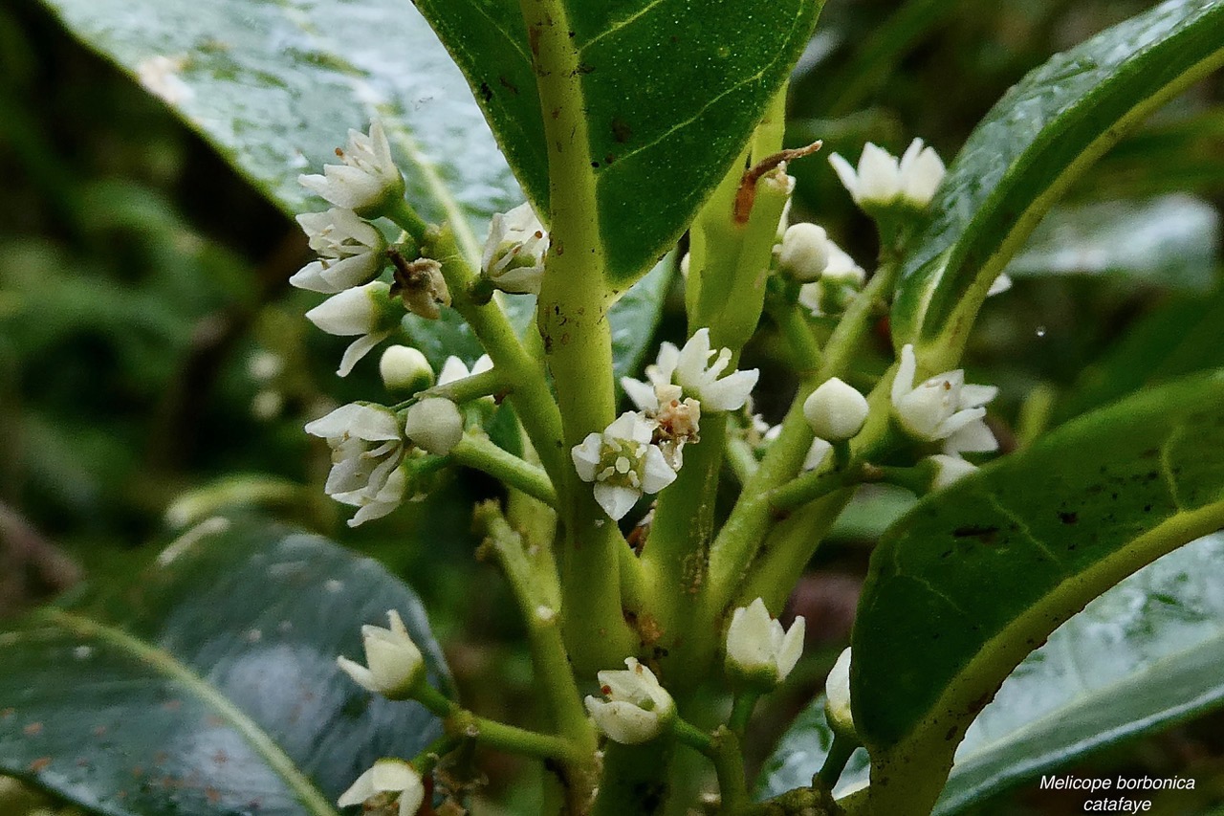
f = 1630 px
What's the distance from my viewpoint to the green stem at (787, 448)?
133 mm or so.
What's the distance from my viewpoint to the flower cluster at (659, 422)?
122 mm or so.
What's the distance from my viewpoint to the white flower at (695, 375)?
124 mm or so.
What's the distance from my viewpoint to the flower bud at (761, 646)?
124 mm or so.
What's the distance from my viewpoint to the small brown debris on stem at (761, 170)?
124 mm or so.
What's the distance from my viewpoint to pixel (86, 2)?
172 mm or so.
